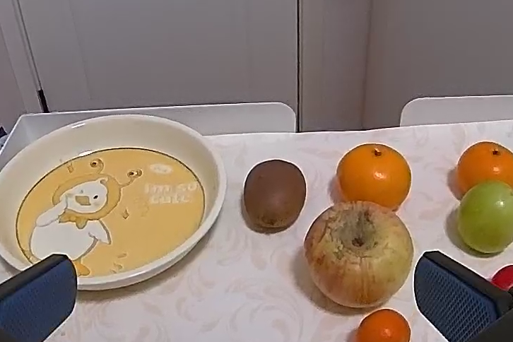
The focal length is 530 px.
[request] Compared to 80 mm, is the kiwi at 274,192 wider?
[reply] Nope.
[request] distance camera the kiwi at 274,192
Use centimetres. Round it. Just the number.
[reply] 41
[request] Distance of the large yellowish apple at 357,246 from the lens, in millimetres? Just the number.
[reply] 331
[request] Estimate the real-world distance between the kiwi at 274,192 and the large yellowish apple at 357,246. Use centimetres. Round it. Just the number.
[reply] 10
